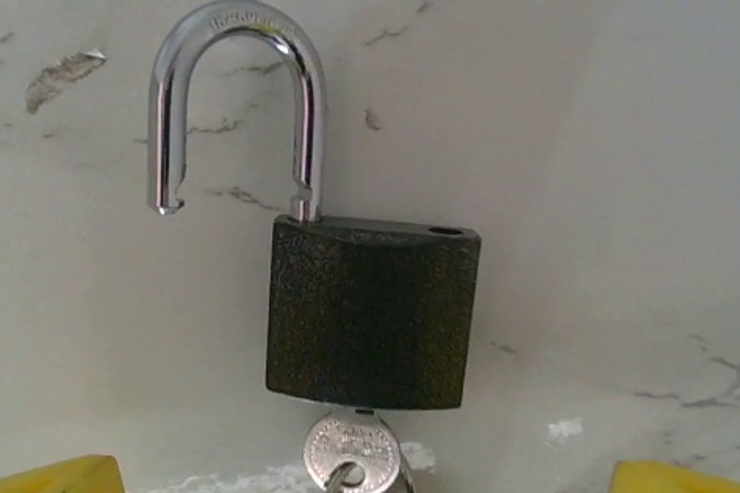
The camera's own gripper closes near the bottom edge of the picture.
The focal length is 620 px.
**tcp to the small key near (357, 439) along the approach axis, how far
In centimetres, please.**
1.4 centimetres

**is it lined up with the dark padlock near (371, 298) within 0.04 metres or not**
yes

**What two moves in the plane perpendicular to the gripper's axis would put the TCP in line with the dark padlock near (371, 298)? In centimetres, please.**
right 0.1 centimetres; up 2.6 centimetres

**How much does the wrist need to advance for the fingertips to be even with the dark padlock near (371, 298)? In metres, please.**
0.013 metres

